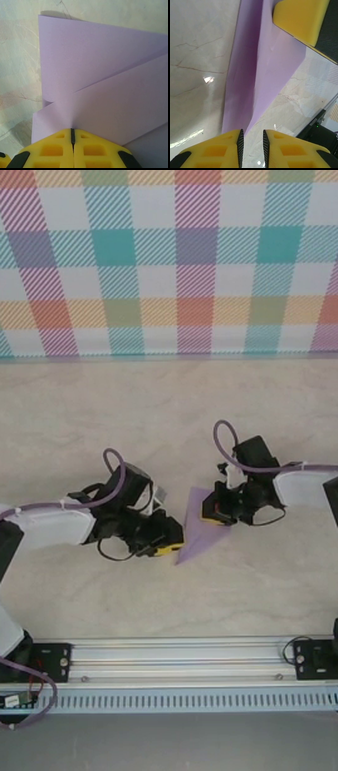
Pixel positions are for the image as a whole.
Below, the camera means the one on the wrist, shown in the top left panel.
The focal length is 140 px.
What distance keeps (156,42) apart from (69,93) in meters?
0.052

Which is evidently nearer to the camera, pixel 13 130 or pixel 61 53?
pixel 61 53

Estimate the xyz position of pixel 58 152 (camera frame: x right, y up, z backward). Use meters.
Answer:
(-0.013, -0.036, -0.070)

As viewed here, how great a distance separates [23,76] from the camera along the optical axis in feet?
0.374

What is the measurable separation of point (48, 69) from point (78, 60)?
0.091 ft

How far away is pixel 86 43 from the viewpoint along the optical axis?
0.208ft

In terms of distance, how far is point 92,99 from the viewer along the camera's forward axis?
2.90 inches

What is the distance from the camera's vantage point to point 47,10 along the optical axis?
71 mm

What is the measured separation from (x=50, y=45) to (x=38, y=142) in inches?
2.14

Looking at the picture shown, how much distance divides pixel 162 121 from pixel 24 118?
13.0cm

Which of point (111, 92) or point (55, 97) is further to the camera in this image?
point (55, 97)

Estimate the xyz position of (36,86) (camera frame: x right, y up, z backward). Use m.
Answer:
(-0.037, -0.002, -0.105)

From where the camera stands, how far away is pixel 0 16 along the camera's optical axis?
0.105m

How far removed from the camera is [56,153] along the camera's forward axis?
0.071 m

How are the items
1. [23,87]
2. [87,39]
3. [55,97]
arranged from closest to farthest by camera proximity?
[87,39]
[55,97]
[23,87]

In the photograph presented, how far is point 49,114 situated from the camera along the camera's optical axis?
102 millimetres

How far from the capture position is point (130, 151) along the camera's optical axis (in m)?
0.070

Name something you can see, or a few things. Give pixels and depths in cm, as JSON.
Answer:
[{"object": "folded lavender-purple paper sheet", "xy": [101, 70], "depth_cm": 6.4}]
